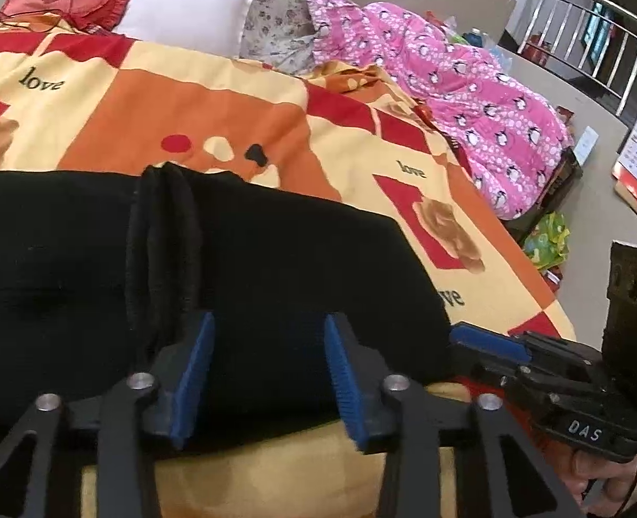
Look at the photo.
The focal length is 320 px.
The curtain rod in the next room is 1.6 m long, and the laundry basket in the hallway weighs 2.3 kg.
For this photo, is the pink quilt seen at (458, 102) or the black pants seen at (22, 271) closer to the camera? the black pants
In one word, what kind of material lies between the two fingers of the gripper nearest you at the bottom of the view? Cloth
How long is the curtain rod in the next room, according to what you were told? It is 1.6 m long.
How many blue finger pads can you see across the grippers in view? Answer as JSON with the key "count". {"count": 3}
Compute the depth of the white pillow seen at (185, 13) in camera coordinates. around 62.4 cm
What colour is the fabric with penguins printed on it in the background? The penguin-print fabric is pink.
